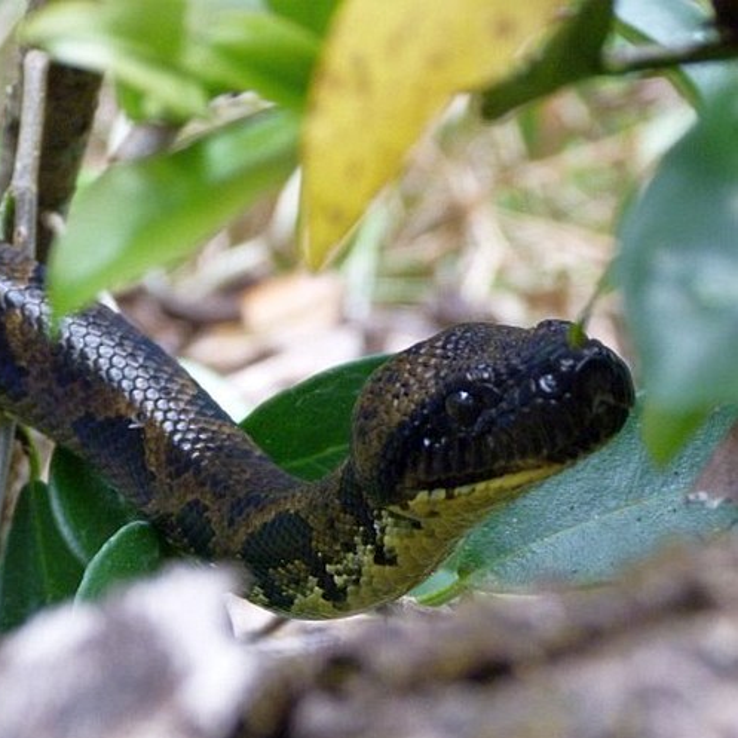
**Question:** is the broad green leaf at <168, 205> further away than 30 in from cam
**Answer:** No

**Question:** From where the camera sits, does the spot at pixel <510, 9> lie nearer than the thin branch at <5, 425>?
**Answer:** Yes

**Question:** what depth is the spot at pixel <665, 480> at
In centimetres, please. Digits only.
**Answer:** 56.0

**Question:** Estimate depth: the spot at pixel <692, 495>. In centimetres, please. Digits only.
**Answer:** 55.2

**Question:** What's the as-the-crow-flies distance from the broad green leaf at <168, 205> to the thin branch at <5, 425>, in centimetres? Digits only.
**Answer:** 26.6

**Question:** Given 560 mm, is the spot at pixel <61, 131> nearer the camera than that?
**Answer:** No

